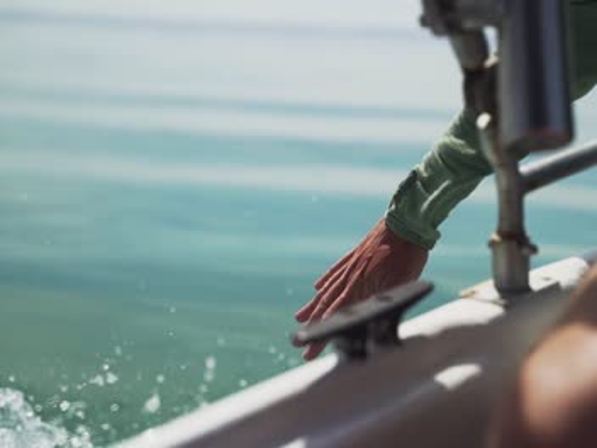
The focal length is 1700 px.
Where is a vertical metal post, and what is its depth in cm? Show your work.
Position in the image: (509, 216)
Endpoints: (494, 117), (516, 294)
Apparent size = √((516 - 494)² + (294 - 117)²) = 178 px
Real size ≈ 21.0 cm
Distance from the camera = focal length · real size / apparent size = 1700 · 21.0 / 178 = 200.6 cm
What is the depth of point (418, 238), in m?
2.527
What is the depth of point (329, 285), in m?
2.515
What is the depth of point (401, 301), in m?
1.894
